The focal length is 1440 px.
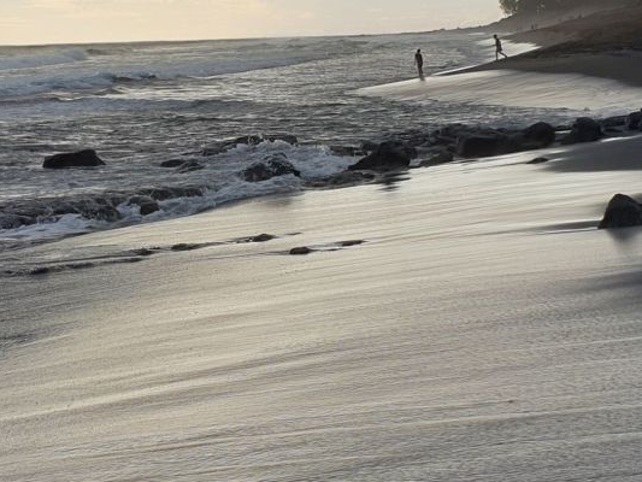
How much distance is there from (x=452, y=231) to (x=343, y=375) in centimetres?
381

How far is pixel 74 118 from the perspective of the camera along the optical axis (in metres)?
28.6

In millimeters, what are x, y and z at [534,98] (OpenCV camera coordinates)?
(3813, -2570, 26336)

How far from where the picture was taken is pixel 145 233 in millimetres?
10457

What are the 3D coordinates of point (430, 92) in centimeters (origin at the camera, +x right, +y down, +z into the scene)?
(233, -320, 3133)

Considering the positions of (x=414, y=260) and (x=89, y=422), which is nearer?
(x=89, y=422)

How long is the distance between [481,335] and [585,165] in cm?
721

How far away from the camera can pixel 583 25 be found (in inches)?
2590

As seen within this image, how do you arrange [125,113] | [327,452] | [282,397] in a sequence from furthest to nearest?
[125,113]
[282,397]
[327,452]

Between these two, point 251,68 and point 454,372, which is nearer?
point 454,372

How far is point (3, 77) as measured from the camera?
173 ft

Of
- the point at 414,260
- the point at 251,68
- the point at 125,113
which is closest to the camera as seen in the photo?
the point at 414,260

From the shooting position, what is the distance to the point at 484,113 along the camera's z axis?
2332 cm

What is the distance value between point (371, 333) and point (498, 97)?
23.0 metres

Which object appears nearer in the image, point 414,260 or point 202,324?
point 202,324

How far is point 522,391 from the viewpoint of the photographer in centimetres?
418

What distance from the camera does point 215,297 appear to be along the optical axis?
6.84 meters

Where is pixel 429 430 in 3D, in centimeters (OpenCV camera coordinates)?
(28, 50, 384)

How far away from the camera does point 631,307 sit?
5.41 metres

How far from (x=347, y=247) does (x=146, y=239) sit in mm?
2239

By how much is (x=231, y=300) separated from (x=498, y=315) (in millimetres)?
1586

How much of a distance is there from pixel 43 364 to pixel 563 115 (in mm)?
16328

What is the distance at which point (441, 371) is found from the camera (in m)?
4.59
